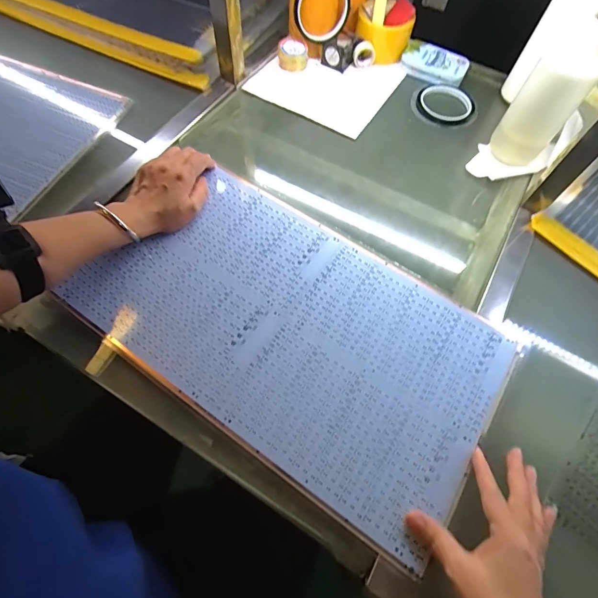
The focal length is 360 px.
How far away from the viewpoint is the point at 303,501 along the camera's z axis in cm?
33.2

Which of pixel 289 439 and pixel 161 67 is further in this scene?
pixel 161 67

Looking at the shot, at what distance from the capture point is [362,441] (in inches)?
13.91

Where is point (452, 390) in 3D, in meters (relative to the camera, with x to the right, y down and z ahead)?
(0.164, 0.098, 0.382)

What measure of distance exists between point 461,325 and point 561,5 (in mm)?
477

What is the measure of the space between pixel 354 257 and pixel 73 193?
397 millimetres

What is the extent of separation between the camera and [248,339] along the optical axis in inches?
15.67

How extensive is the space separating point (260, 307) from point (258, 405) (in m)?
0.11

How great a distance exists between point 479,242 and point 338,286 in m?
0.21

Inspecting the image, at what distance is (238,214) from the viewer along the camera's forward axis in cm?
47.6

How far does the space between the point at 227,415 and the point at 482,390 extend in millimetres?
271

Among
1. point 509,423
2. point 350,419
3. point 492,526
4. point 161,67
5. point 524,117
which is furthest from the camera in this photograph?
point 161,67

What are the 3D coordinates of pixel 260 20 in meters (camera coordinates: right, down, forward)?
(-0.071, -0.506, 0.652)

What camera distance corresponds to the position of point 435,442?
0.36m

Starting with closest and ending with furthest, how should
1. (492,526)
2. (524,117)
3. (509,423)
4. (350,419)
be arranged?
(492,526), (350,419), (509,423), (524,117)

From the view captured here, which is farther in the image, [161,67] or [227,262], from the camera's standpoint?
[161,67]

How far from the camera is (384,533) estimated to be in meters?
0.32

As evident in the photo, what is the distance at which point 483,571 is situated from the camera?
0.27 m

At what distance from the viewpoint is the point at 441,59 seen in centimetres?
61.3

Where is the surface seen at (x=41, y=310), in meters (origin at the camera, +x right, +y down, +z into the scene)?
(-0.296, 0.014, 0.411)

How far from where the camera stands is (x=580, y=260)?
0.47 metres

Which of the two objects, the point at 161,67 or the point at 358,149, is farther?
the point at 161,67

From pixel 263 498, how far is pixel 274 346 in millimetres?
147
